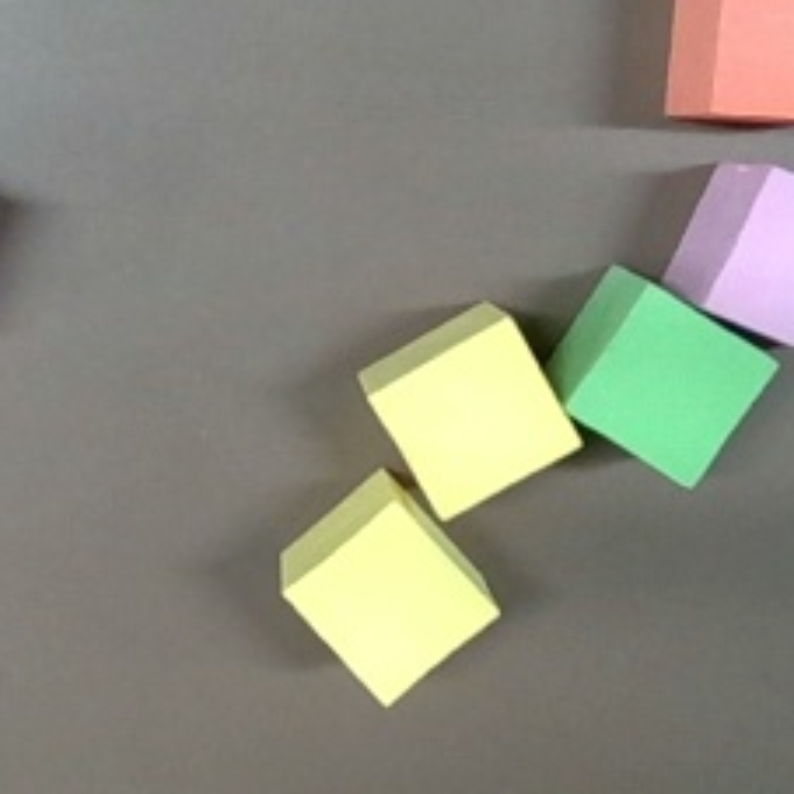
If the orange foam cube at pixel [778, 29] is the target, which direction of camera turn would worsen the aim, left or right? Format: JSON
Answer: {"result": "left"}
Taking x as the pixel column, increasing rightward, which object would argmin over x return: the green block at pixel [648, 372] or the orange foam cube at pixel [778, 29]? Format: JSON
Answer: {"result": "the green block"}
If a marble started at the green block at pixel [648, 372] and rolled straight toward the left edge of the photo, would it cross the photo's centre line? Format: JSON
Answer: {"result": "yes"}
